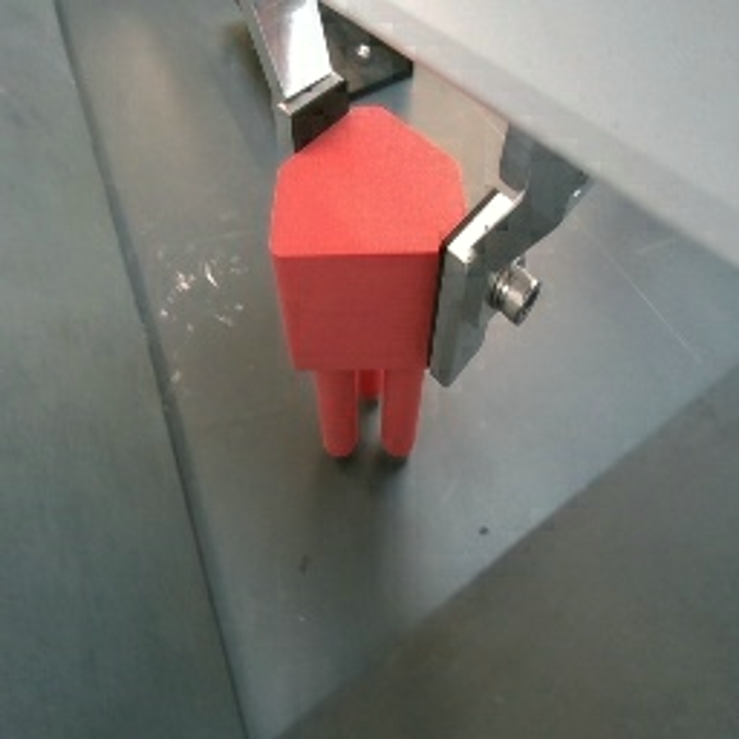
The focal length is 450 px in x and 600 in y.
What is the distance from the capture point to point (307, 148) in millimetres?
136

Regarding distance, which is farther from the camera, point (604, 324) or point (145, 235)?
point (145, 235)

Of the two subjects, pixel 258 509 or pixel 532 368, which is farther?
pixel 532 368

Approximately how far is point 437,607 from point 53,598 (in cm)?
13.5

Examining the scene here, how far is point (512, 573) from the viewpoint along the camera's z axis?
17.3 centimetres

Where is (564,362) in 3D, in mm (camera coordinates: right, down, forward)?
(105, -3, 233)

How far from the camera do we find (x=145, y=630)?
5.96 inches

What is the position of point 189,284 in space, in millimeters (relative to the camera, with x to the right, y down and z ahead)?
(-97, -36, 254)

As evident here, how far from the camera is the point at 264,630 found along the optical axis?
179 millimetres

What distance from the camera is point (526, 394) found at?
0.225 metres

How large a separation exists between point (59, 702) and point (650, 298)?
29.5cm

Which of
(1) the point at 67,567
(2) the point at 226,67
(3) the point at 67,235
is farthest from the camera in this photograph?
(2) the point at 226,67

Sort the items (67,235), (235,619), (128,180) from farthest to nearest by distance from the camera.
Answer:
(128,180), (67,235), (235,619)

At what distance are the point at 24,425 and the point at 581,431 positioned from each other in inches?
9.23

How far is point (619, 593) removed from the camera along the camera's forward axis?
5.63 inches

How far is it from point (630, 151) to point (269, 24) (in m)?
0.100

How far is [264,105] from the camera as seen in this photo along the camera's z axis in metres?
0.324

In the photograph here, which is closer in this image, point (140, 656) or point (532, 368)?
point (140, 656)

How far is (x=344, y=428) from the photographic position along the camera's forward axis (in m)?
0.181

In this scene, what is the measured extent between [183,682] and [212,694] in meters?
0.011

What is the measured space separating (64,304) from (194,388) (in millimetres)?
63

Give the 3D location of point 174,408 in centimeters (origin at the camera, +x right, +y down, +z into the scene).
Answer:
(-9.2, 1.4, 22.1)

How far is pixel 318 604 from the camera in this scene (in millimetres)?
183
